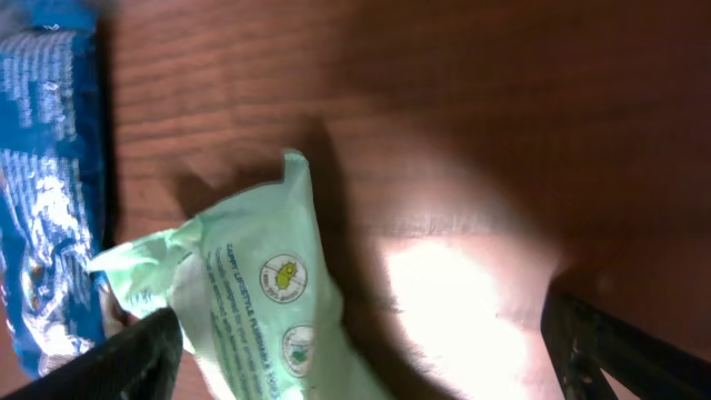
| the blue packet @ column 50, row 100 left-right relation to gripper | Left |
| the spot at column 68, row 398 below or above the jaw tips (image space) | Below |
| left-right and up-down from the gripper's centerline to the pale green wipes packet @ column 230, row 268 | Left 32 millimetres, up 15 millimetres |
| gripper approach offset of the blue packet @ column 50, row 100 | 53 millimetres |
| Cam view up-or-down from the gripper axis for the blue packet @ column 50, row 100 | Up |
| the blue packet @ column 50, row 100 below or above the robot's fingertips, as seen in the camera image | Above |
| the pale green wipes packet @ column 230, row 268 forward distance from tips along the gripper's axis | 6 millimetres |
